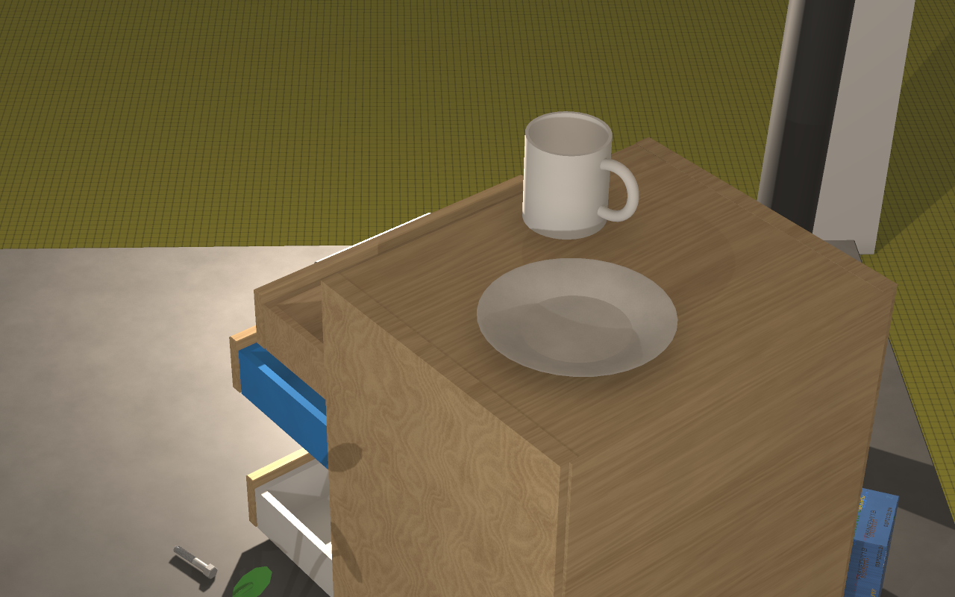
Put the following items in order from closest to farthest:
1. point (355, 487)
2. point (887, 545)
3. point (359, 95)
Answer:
point (355, 487) → point (887, 545) → point (359, 95)

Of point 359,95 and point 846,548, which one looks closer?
point 846,548

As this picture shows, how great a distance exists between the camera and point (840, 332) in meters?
1.601

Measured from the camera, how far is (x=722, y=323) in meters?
1.584

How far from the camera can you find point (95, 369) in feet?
7.336

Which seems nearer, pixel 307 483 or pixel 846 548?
pixel 846 548

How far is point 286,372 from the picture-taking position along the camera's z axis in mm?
1921

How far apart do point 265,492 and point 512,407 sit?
54.0 centimetres

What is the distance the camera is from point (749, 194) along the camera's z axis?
3851 millimetres

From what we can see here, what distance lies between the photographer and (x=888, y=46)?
3418 mm

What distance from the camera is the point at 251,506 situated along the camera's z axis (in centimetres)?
198.2

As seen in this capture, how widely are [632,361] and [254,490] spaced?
1.924 ft

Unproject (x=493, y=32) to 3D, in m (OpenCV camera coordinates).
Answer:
(0.036, -0.603, 4.389)

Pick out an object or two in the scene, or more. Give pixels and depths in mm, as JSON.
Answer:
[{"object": "plate", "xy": [577, 317], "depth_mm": 1581}]

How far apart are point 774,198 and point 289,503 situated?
586 mm

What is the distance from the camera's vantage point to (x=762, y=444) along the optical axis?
5.266ft

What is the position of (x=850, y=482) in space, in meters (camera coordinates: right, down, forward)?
(0.336, 0.165, 1.738)

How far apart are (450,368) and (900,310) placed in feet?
7.088
